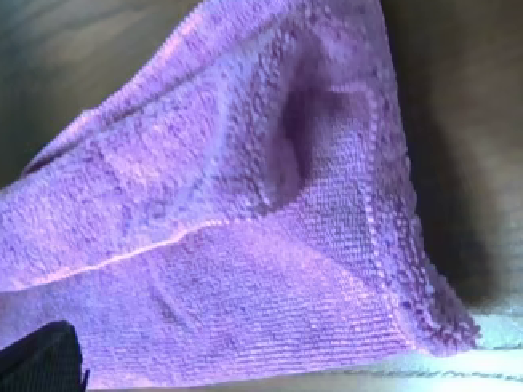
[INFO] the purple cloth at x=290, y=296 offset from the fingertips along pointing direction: 0.069 meters
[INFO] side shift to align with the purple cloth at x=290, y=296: 0.004 meters to the left
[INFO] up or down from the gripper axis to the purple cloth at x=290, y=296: down
